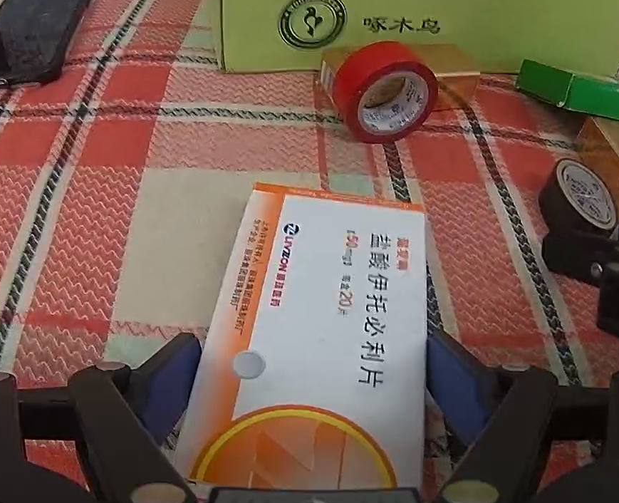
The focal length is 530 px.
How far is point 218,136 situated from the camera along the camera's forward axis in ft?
0.79

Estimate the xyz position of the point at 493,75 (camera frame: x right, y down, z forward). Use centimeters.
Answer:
(11.5, -10.8, 30.2)

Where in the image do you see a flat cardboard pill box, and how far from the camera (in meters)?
(321, 338), 0.140 meters

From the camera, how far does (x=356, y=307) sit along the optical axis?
146 millimetres

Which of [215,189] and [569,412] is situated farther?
[215,189]

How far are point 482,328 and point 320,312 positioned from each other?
73 mm

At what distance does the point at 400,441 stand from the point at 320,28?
0.21 meters

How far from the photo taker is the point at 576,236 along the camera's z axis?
0.592ft

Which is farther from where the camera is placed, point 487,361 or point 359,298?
point 487,361

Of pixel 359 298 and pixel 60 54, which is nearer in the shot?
pixel 359 298

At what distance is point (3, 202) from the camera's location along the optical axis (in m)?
0.20

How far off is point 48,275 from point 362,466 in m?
0.13

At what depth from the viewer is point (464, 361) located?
0.12 metres

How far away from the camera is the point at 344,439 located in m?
0.12

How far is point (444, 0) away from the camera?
255mm

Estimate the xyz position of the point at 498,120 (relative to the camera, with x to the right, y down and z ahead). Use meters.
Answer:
(0.104, -0.071, 0.271)

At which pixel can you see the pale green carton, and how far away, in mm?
[428, 17], 263 mm

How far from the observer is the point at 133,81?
262 millimetres

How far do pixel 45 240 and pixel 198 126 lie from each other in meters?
0.09
